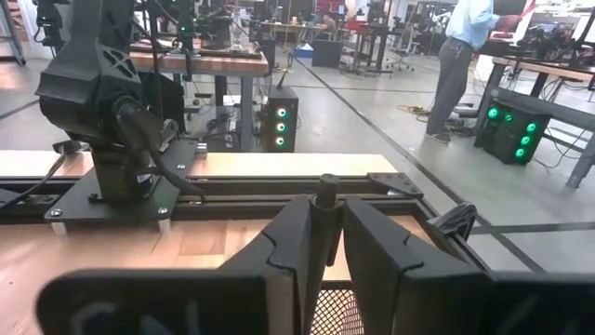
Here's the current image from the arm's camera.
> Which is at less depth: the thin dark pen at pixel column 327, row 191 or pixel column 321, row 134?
Closer: the thin dark pen at pixel column 327, row 191
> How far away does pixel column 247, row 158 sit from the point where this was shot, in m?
0.486 meters or so.
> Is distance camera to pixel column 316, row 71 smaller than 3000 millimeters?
No.
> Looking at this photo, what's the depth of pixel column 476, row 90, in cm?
Estimated at 388.8 centimeters.
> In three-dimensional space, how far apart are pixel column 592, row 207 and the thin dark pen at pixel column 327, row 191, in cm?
roughly 290.7 centimeters
